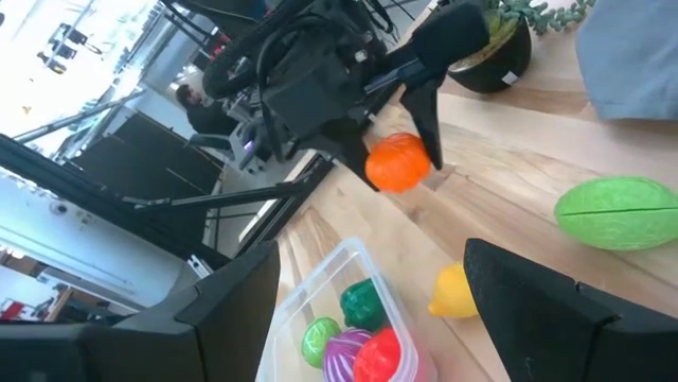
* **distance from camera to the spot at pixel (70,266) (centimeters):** 349
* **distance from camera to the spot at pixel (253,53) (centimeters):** 25
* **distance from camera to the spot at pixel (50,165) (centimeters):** 55
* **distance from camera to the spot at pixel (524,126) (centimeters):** 36
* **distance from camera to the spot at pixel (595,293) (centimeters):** 7
